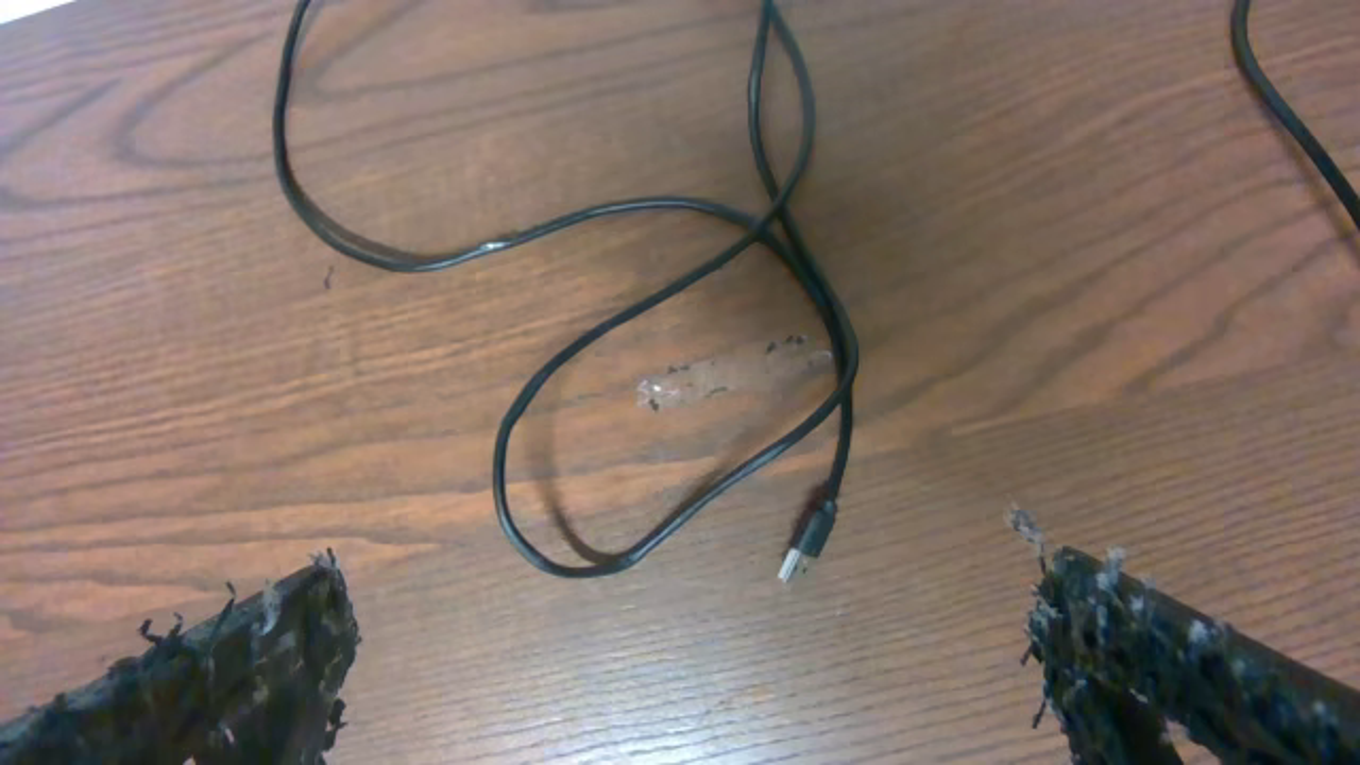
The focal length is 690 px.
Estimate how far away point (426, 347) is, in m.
0.313
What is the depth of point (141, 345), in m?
0.336
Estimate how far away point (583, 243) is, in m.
0.312
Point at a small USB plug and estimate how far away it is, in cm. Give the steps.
Location: (814, 530)
Endpoints: (790, 578), (829, 500)
Span in the image = √((829 − 790)² + (578 − 500)²) = 87 px
True span ≈ 3.3 cm
Distance = focal length × true span / span in the image = 690 × 3.3 / 87 = 26.2 cm
